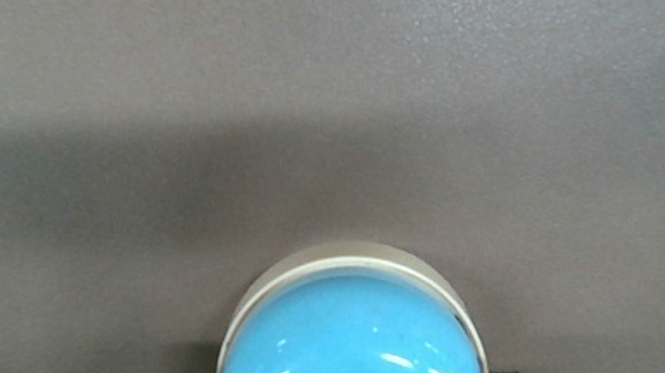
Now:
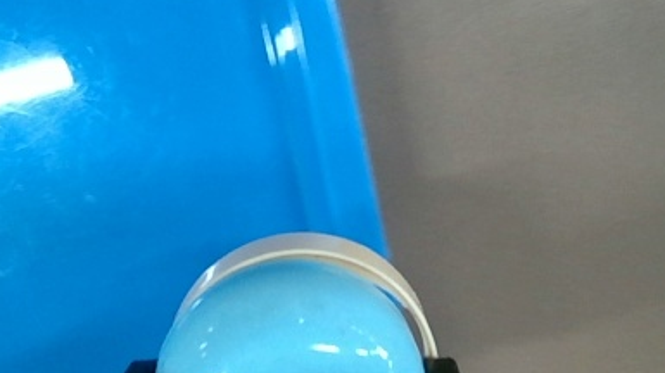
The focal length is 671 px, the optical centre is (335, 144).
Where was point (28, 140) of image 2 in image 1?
out of view
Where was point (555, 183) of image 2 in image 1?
out of view
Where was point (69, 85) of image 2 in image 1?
out of view
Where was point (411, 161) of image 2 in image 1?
out of view
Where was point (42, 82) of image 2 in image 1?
out of view
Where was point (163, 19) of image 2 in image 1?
out of view
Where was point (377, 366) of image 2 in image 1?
moved
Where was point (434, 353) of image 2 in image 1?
on the gripper
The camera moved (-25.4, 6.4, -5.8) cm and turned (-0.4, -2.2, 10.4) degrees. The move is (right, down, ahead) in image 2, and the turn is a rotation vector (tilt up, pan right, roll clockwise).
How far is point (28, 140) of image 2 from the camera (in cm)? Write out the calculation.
Match in image 1: out of view, so can't triangulate
Depth ≈ 23.1 cm
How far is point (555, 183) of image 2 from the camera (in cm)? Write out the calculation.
Match in image 1: out of view, so can't triangulate
Depth ≈ 23.3 cm
